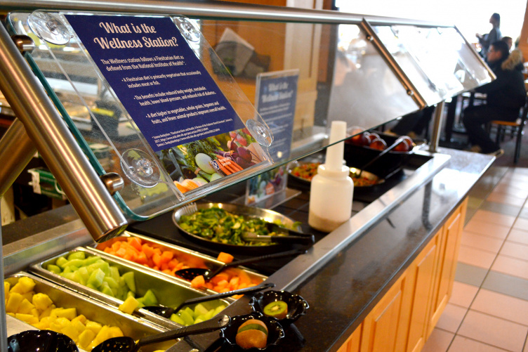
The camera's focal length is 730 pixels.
Question: Which has more distance from the camera: the black serving pan near (245, 213) or the spot at (273, 93)?
Answer: black serving pan near (245, 213)

Question: Which of the food label holder near (146, 103) and the spot at (43, 301) is at the greater distance from the camera?
Answer: spot at (43, 301)

Question: Please tell me the depth of the spot at (122, 81) as seen from the camera. Measure in millimeters.
Answer: 1001

Question: please estimate depth for the spot at (170, 105)
Measure in millimeters.
Answer: 1022

Question: What distance is there between the food label holder near (146, 103) and the black serving pan near (245, 213)? Measure in millimeters.
Answer: 651

